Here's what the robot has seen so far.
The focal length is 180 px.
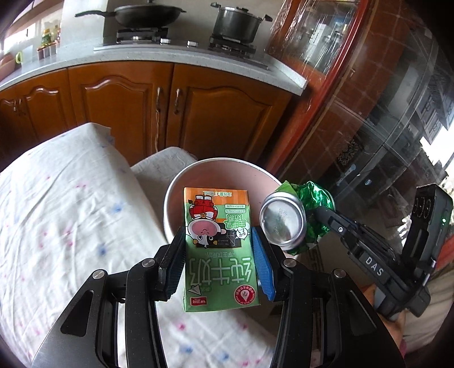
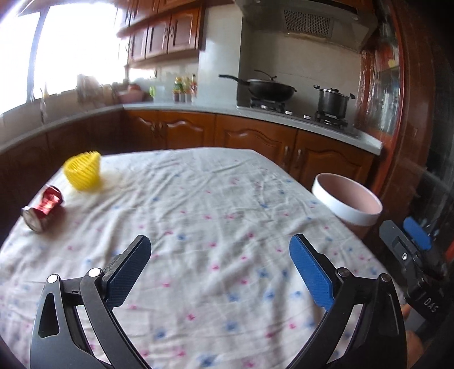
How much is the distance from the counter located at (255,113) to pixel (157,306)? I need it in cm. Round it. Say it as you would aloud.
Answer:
eighty-six centimetres
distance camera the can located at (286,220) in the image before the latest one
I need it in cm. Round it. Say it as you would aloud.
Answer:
fourteen centimetres
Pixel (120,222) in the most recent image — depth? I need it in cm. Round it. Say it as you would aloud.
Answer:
twenty-four centimetres
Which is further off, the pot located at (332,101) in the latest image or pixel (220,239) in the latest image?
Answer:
the pot located at (332,101) in the latest image
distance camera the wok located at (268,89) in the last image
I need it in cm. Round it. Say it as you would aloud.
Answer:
ninety centimetres
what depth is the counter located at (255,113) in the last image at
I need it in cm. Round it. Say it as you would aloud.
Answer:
eighty-one centimetres
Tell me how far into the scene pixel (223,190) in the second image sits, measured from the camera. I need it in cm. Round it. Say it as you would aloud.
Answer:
thirty-five centimetres
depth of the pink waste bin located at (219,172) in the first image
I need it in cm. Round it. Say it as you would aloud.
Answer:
thirty centimetres
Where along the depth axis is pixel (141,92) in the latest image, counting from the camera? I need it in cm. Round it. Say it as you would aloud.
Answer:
one hundred fifty-nine centimetres
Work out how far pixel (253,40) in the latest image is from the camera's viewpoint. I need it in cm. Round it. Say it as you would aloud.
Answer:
one hundred three centimetres
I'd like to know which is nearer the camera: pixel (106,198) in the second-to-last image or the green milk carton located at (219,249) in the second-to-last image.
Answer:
the green milk carton located at (219,249) in the second-to-last image
